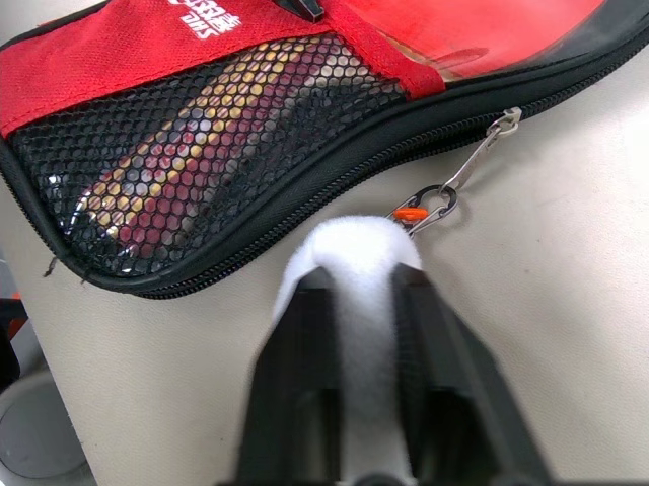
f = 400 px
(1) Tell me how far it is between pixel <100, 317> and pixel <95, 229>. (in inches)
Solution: I get 1.3 inches.
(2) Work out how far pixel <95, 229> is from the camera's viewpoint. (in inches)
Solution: It's 4.7 inches away.
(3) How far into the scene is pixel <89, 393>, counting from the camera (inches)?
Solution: 5.1 inches from the camera.
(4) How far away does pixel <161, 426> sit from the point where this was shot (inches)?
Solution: Its depth is about 4.9 inches.
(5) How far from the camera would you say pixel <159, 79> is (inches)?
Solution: 5.3 inches or so.
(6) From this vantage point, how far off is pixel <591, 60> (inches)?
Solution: The camera is 4.8 inches from pixel <591, 60>.
